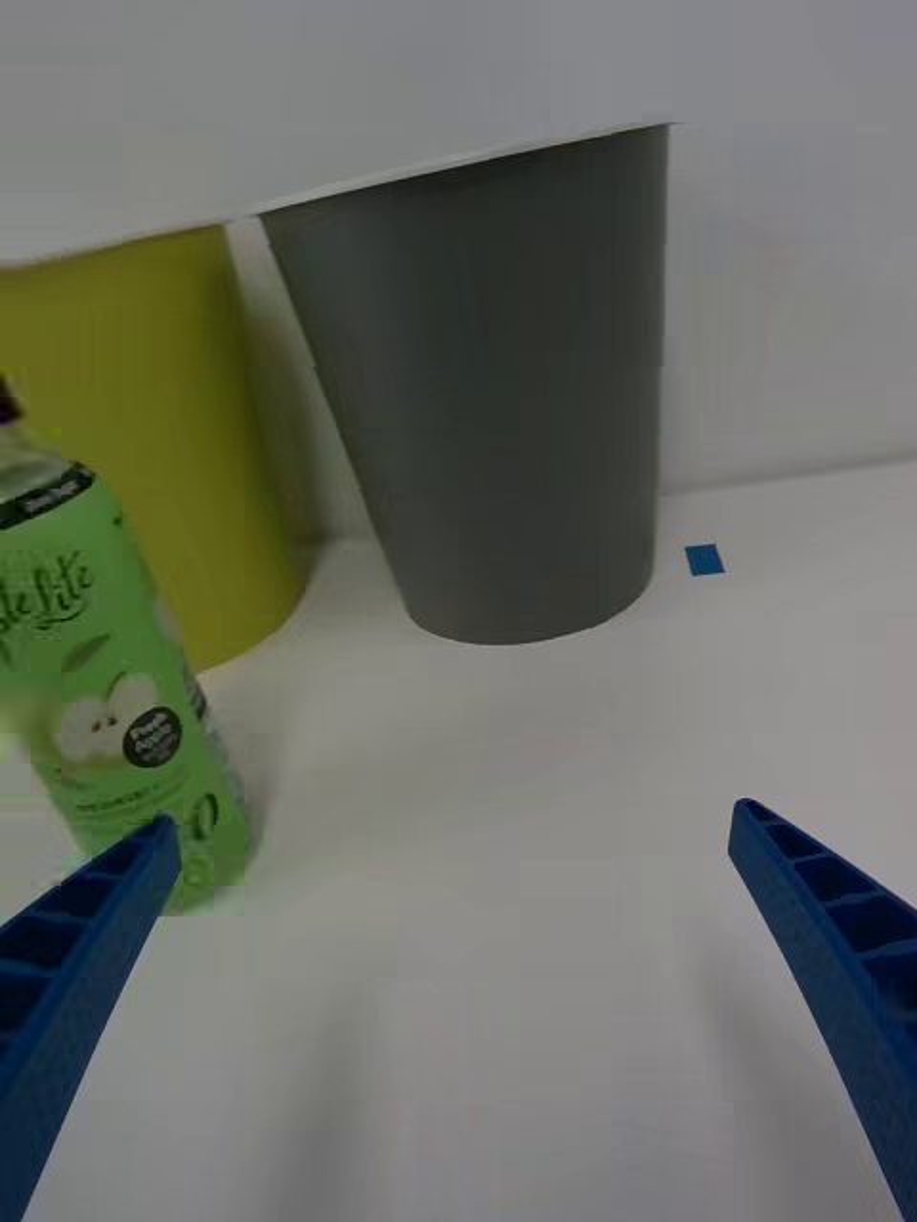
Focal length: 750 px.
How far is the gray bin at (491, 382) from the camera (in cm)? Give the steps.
Actual span: about 23.0 cm
Opposite edges: (460, 163), (565, 634)
Apparent span = sqrt((565 - 460)^2 + (634 - 163)^2) = 483 px
Distance from the camera = focal length * actual span / apparent span = 750 * 23.0 / 483 = 35.7 cm
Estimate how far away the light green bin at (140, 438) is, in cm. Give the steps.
Actual span: about 22.7 cm
Opposite edges: (98, 250), (218, 662)
Apparent span = sqrt((218 - 98)^2 + (662 - 250)^2) = 429 px
Distance from the camera = focal length * actual span / apparent span = 750 * 22.7 / 429 = 39.7 cm
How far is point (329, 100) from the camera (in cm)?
42.0
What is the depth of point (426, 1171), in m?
0.199
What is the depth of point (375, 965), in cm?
25.6
